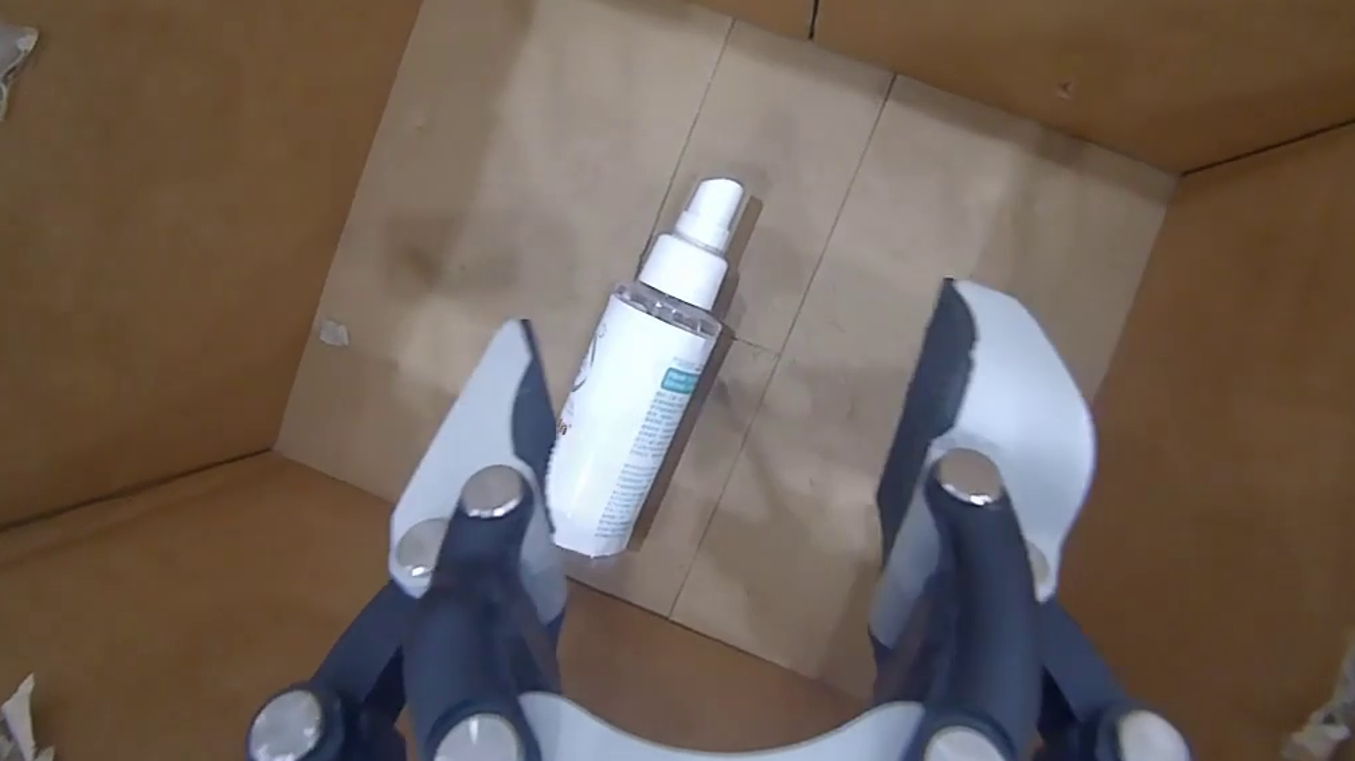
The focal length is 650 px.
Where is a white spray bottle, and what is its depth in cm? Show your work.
Location: (639, 411)
Endpoints: (592, 339), (694, 384)
Span in pixels = √((694 − 592)² + (384 − 339)²) = 111 px
Actual span ≈ 3.6 cm
Depth = focal length × actual span / span in pixels = 650 × 3.6 / 111 = 21.1 cm
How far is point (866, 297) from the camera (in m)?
0.240
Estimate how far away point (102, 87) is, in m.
0.141
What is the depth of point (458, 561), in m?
0.076
